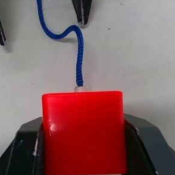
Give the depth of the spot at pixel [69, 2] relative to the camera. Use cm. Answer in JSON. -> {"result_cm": 12.4}
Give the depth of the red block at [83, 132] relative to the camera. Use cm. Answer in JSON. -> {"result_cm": 8.1}
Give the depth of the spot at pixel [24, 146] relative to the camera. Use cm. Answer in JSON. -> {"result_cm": 6.9}
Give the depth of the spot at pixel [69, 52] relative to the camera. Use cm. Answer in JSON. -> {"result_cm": 11.6}
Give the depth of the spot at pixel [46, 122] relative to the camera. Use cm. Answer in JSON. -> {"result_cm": 8.2}
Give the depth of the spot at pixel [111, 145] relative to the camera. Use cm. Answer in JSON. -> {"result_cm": 8.1}
